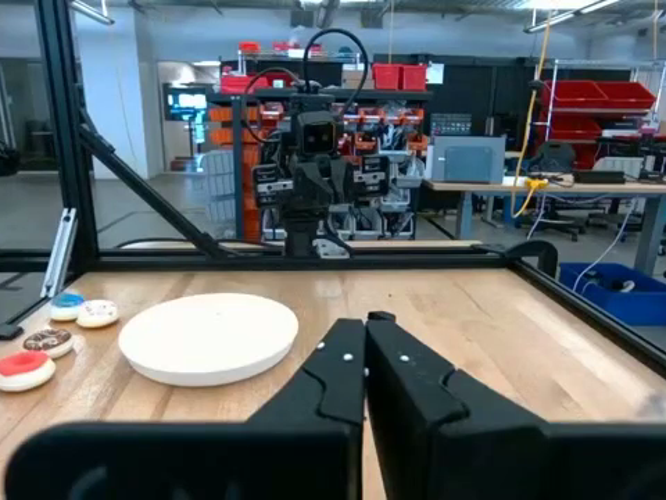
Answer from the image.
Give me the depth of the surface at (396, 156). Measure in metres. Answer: The depth is 2.299 metres.
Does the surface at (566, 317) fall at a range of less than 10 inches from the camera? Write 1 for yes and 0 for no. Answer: 0
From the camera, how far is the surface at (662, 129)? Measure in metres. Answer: 3.489 metres from the camera.
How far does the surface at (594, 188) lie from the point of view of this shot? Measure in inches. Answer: Somewhere near 87.1 inches.
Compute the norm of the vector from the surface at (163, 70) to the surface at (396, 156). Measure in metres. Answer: approx 3.310 metres
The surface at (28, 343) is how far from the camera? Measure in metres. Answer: I'd estimate 0.471 metres.
